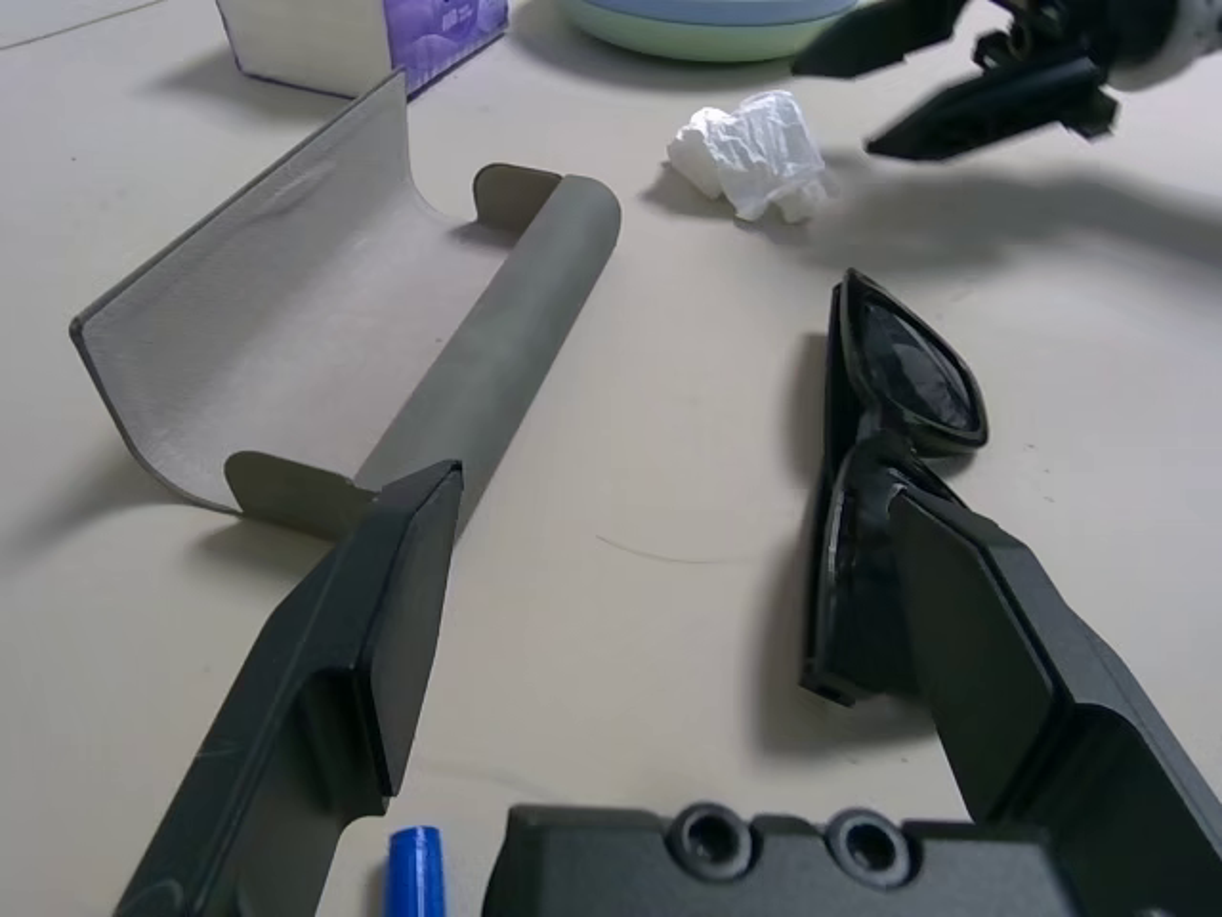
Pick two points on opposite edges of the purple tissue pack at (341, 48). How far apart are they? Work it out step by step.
Actual span ≈ 12.4 cm
Opposite edges: (233, 48), (480, 48)
Span in the image = 480 - 233 = 247 px
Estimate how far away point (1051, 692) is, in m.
0.079
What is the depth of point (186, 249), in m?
0.179
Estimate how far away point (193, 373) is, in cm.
19.9
